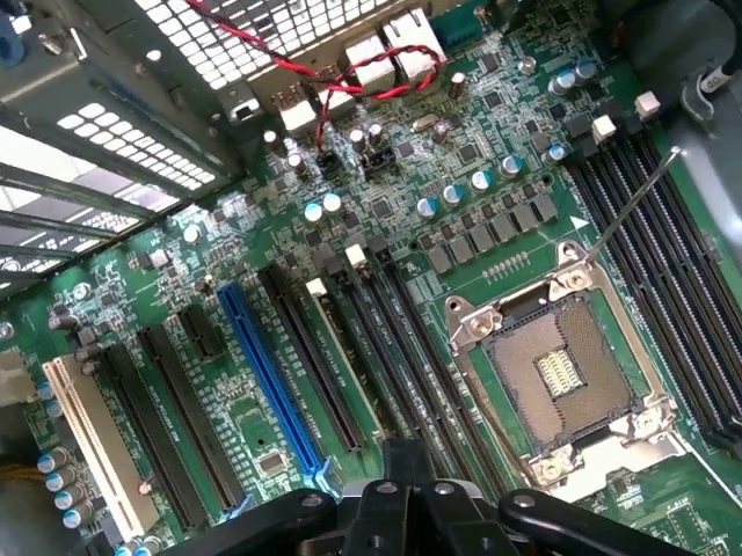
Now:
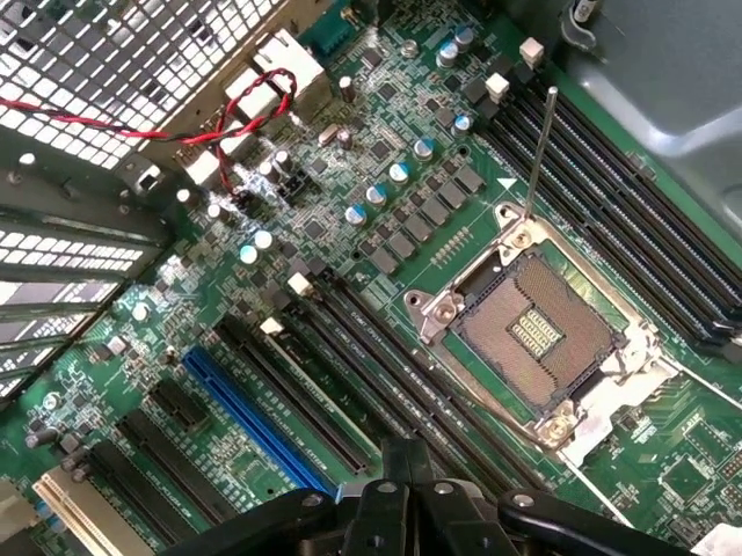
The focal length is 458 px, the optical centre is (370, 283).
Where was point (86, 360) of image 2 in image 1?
[125, 263]
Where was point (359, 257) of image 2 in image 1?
[416, 249]
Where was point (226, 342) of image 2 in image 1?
[267, 288]
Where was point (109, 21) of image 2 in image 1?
out of view
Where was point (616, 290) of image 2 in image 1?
[648, 357]
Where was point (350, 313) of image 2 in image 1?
[390, 298]
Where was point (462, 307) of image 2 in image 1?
[498, 326]
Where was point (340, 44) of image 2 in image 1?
[463, 40]
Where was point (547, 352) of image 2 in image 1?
[564, 395]
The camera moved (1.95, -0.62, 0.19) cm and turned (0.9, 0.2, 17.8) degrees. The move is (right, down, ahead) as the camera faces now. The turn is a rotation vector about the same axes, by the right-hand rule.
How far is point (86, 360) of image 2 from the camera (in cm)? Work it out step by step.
Same point in image 1: (125, 263)
Lens distortion: small
Without the rotation = (125, 263) rotated by (-0.9, -0.2, -17.8) degrees = (130, 346)
Parallax in x = 130 - 86 = 44 px
Pixels from centre = 130 - 370 = -240 px
Depth = (focal length * move right - pixels from centre * move ahead) / parallax = (458 * 1.95 - (-240) * 0.19) / 44 = (893.1 - (-45.6)) / 44 = 938.7 / 44 = 21.3 cm
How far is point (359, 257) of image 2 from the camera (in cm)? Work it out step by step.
Same point in image 1: (416, 249)
Lens distortion: small
Without the rotation = (416, 249) rotated by (-0.9, -0.2, -17.8) degrees = (403, 244)
Parallax in x = 403 - 359 = 44 px
Pixels from centre = 403 - 370 = 33 px
Depth = (focal length * move right - pixels from centre * move ahead) / parallax = (458 * 1.95 - 33 * 0.19) / 44 = (893.1 - 6.27) / 44 = 886.83 / 44 = 20.2 cm
